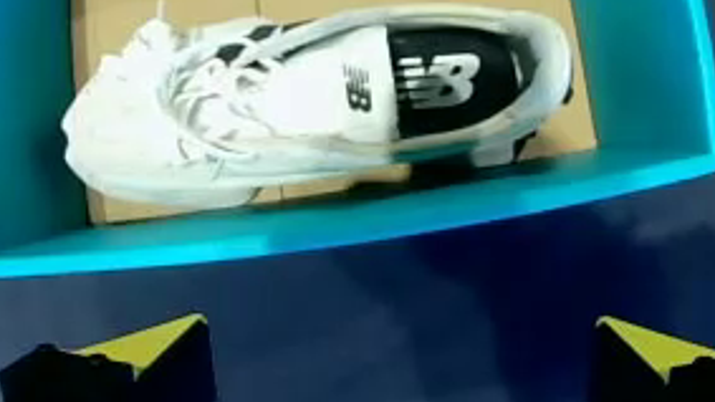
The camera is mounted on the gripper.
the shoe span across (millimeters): 72
